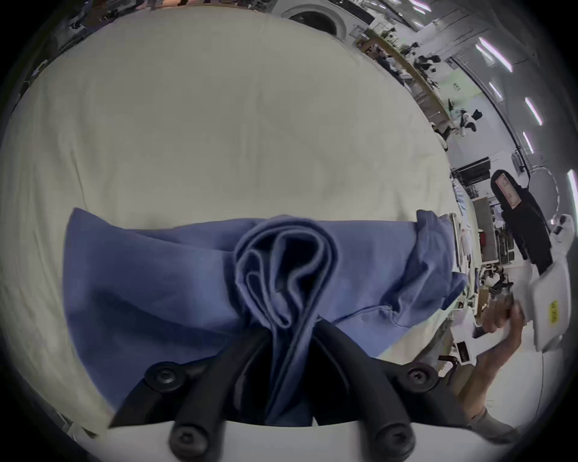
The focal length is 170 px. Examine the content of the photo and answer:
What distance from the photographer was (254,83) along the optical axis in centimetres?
14.3

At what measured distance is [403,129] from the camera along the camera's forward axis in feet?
0.946

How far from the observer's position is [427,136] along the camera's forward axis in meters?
0.410

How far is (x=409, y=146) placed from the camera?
0.279 meters

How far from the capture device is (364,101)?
231 mm

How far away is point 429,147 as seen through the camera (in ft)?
1.226

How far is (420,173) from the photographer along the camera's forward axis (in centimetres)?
27.5

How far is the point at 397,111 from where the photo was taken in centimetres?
31.2
